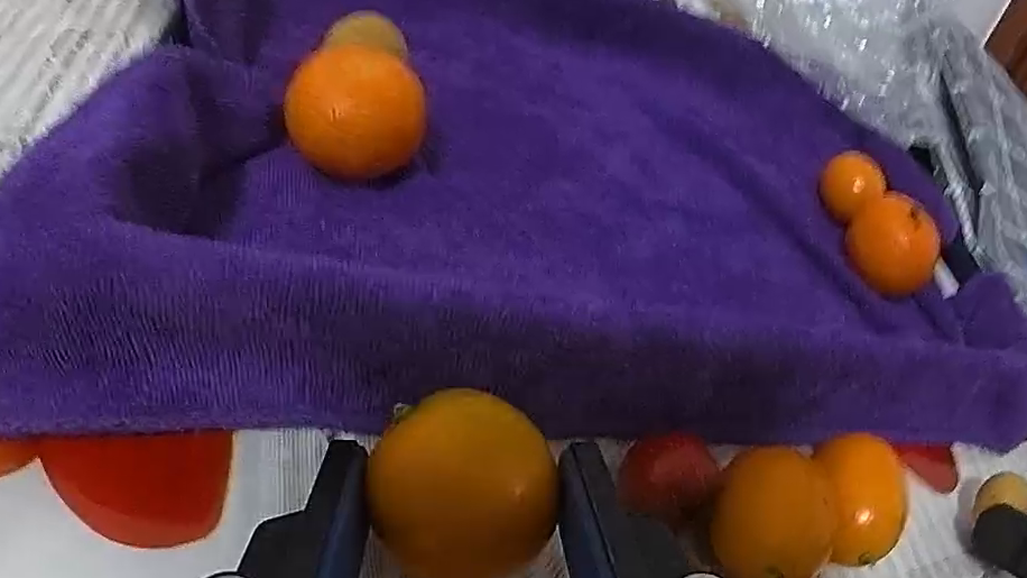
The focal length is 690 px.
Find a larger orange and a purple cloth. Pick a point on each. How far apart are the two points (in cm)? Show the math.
Larger orange: pixel (463, 491), depth: about 10.4 cm
Purple cloth: pixel (607, 238), depth: about 21.0 cm
Difference in the image plane: about 6.4 cm
Depth difference = 21.0 - 10.4 = 10.6 cm
Total distance = sqrt(difference in the image plane^2 + depth difference^2) = sqrt(6.4^2 + 10.6^2) = 12.4 cm
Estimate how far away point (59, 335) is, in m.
0.112
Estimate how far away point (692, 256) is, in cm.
22.0
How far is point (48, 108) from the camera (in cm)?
17.7
